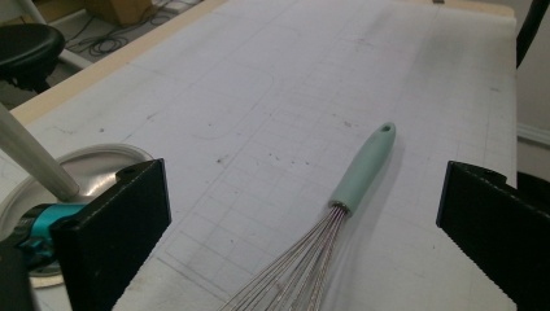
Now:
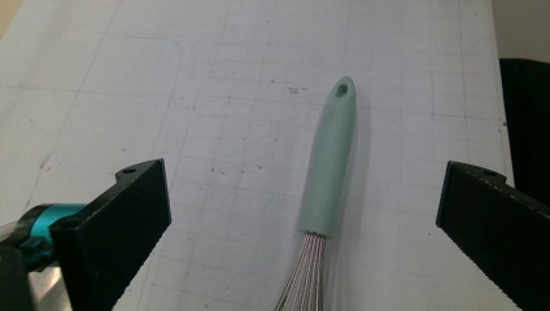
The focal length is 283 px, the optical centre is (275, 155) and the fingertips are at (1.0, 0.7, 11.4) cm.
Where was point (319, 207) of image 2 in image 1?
[349, 188]
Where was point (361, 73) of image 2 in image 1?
[403, 127]
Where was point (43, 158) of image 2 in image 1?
[151, 113]
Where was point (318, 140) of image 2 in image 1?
[359, 152]
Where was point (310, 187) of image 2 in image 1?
[345, 177]
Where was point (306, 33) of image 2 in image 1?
[368, 94]
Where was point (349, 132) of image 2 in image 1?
[384, 153]
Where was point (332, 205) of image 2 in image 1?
[359, 191]
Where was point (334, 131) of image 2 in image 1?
[373, 147]
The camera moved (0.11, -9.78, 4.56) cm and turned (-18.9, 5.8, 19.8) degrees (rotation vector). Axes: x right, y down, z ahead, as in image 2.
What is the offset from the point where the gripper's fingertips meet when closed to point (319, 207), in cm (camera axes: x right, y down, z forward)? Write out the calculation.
Match in image 1: (349, 188)
Lens distortion: small
Without the rotation = (349, 188) rotated by (18.9, -5.8, -19.8) degrees = (312, 73)
Parallax in y = 73 - 207 = -134 px
Pixels from centre = 73 - 155 = -82 px
Depth = (focal length * move down - pixels from centre * move ahead) / parallax = (283 * (-9.78) - (-82) * 4.56) / (-134) = (-2767.74 - (-373.92)) / (-134) = -2393.82 / (-134) = 17.9 cm
Right of the camera = (x - centre x) * depth / focal length = (319 - 275) * 17.9 / 283 = 2.8 cm
Down from the camera = (y - centre y) * depth / focal length = (207 - 155) * 17.9 / 283 = 3.3 cm
Offset = (right, down, depth) - fingertips = (2.8, 3.3, 17.9) - (1.0, 0.7, 11.4) = (1.8, 2.6, 6.5) cm
Between the fingers? no
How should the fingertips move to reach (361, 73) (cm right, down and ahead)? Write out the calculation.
Match in image 1: (403, 127)
Lens distortion: small
Without the rotation = (403, 127) rotated by (18.9, -5.8, -19.8) degrees = (348, -11)
Parallax in y = -11 - 73 = -84 px
Pixels from centre = -11 - 155 = -166 px
Depth = (focal length * move down - pixels from centre * move ahead) / parallax = (283 * (-9.78) - (-166) * 4.56) / (-84) = (-2767.74 - (-756.96)) / (-84) = -2010.78 / (-84) = 23.9 cm
Right of the camera = (x - centre x) * depth / focal length = (361 - 275) * 23.9 / 283 = 7.3 cm
Down from the camera = (y - centre y) * depth / focal length = (73 - 155) * 23.9 / 283 = -6.9 cm
Offset = (right, down, depth) - fingertips = (7.3, -6.9, 23.9) - (1.0, 0.7, 11.4) = (6.3, -7.6, 12.5) cm
Between the fingers? no
